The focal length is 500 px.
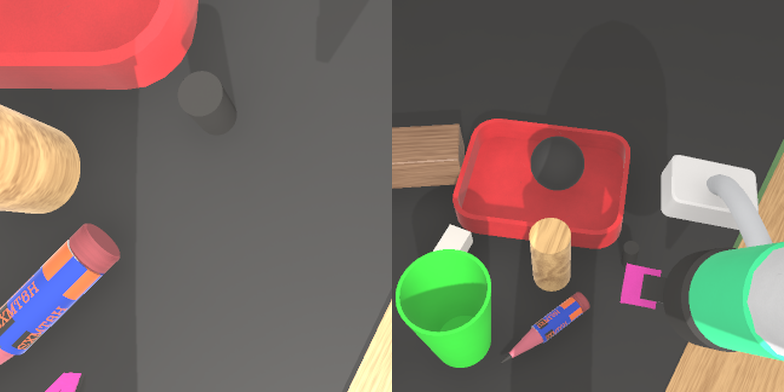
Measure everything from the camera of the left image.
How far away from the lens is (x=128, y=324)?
0.630 feet

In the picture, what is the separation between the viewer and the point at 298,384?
175mm

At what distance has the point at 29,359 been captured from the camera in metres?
0.201

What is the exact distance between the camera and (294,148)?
18.3 centimetres

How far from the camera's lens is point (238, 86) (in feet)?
0.623

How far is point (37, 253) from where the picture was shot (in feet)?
0.669

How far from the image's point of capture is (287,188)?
7.18 inches

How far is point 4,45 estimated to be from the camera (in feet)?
0.697
